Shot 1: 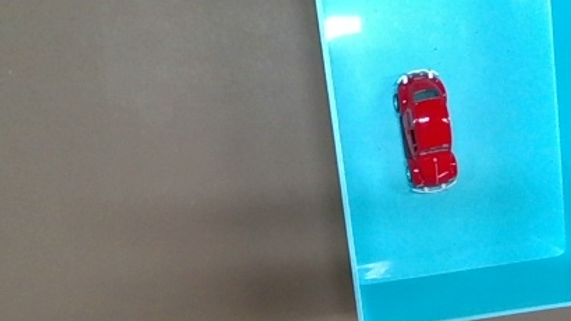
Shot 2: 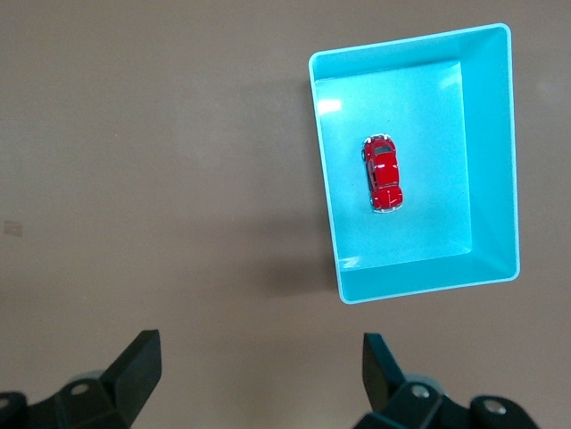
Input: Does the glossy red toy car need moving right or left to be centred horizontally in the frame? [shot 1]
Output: left
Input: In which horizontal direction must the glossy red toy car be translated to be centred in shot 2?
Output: left
